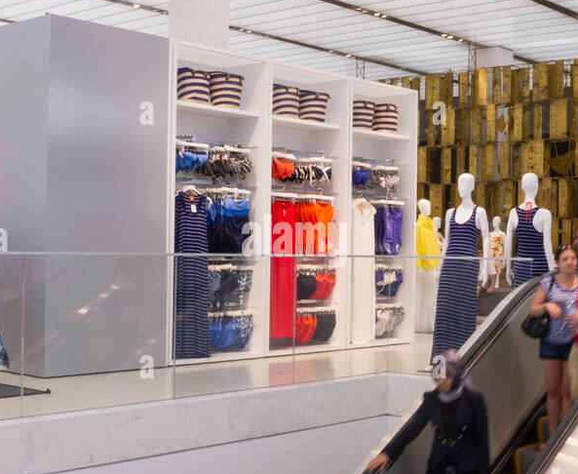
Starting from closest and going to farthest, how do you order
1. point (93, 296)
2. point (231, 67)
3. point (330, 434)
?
point (93, 296) < point (330, 434) < point (231, 67)

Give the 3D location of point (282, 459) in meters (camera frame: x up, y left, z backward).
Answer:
(-1.81, 0.06, -8.13)

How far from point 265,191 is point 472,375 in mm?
4437

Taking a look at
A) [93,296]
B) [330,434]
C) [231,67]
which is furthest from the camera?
[231,67]

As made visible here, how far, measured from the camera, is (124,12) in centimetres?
1745

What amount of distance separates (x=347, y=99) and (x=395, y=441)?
6.36m

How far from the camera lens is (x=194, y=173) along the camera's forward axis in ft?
32.1

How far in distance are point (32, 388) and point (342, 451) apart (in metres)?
3.14

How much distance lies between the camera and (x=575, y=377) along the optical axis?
20.2 feet

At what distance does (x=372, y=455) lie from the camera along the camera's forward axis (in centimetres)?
560

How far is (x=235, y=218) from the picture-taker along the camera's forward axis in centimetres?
1004

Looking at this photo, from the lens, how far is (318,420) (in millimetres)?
8455

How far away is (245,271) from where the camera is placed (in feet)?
26.9

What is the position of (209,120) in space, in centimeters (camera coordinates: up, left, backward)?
(119, 82, -1048)

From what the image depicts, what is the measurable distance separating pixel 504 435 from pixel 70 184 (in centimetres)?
424

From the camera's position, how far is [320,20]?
17.7 m

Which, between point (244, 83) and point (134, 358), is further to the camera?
point (244, 83)

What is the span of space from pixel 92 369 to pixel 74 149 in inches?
94.4

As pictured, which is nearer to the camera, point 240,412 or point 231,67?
point 240,412

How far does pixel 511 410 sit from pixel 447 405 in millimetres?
1265

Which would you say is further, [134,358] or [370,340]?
[370,340]

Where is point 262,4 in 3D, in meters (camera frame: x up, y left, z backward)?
(3.78, 0.43, -16.65)

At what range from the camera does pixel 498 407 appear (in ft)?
21.3
